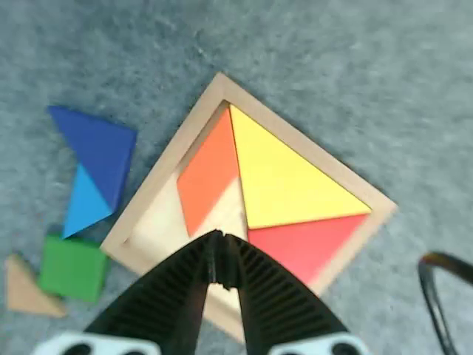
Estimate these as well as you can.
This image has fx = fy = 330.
<question>check: width of the green square < 0.8 in?
A: Yes
B: No</question>
<answer>B</answer>
<question>Please estimate how far the square wooden tray at 164,157 lies from the dark blue triangle at 97,144.
A: 2.2 in
B: 1.0 in
C: 0.7 in
D: 1.4 in</question>
<answer>D</answer>
